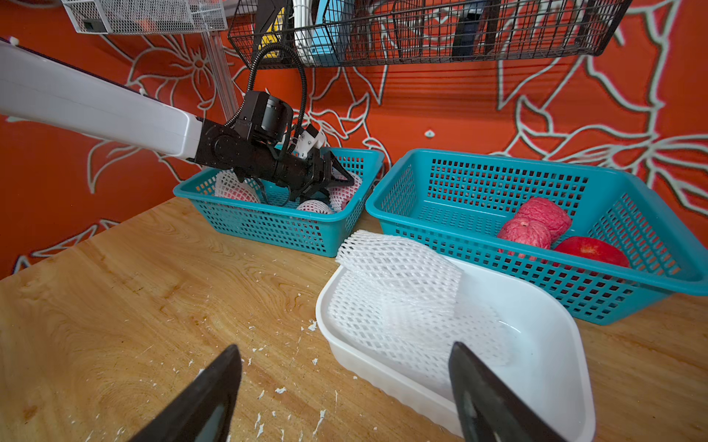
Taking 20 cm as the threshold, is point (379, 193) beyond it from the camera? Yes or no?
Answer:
Yes
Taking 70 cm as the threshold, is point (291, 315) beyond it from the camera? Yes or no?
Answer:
No
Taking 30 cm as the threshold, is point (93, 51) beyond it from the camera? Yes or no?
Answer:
Yes
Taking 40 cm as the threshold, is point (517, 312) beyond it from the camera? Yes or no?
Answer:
No
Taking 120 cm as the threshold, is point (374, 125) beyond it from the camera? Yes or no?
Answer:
No
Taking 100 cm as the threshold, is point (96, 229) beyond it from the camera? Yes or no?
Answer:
No
